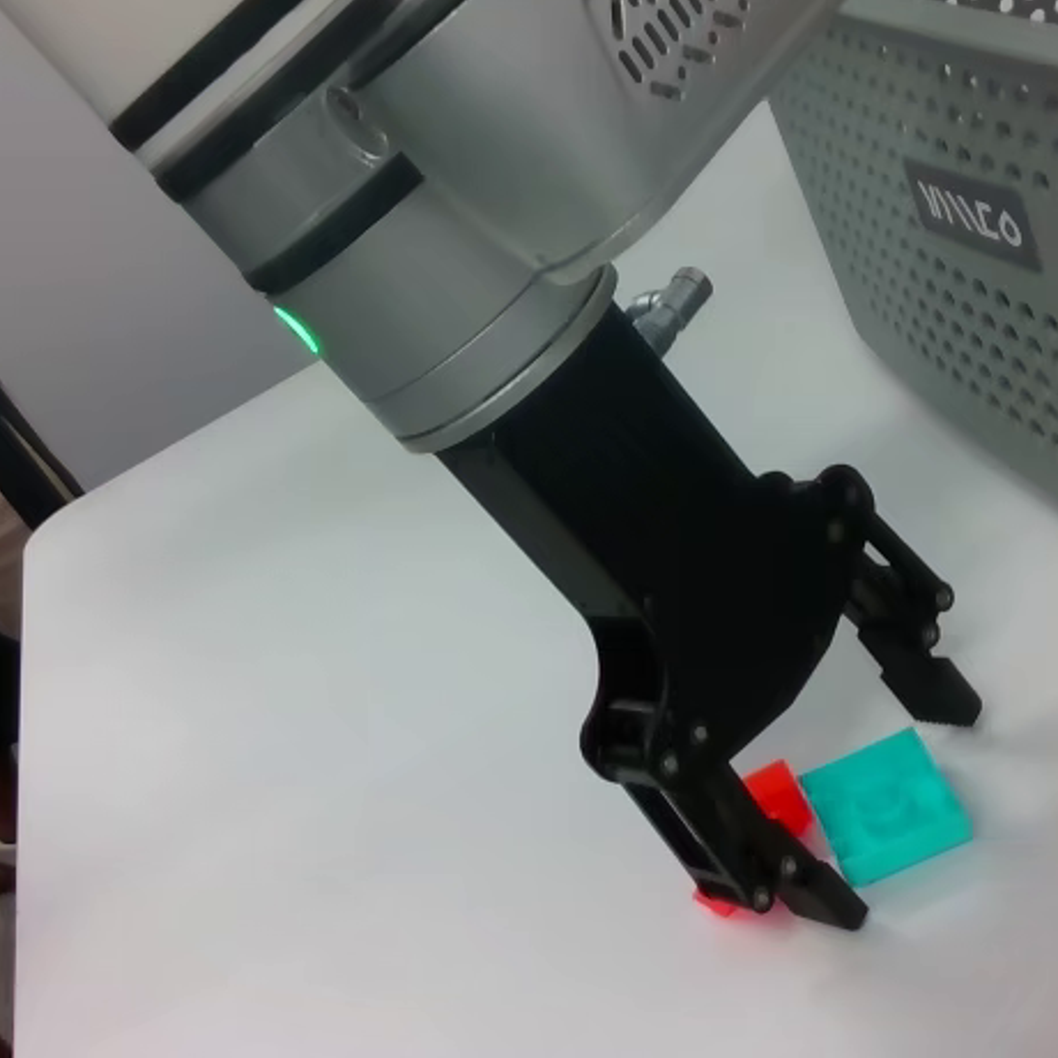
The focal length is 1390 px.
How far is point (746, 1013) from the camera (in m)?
0.32
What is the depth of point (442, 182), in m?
0.22
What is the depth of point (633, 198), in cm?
21.5
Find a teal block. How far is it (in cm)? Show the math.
Position in the image: (893, 803)
Endpoints: (825, 834), (947, 780)
Apparent span = √((947 − 825)² + (834 − 780)²) = 133 px
Actual span ≈ 3.2 cm
Distance from the camera = focal length × actual span ÷ apparent span = 1390 × 3.2 ÷ 133 = 33.4 cm
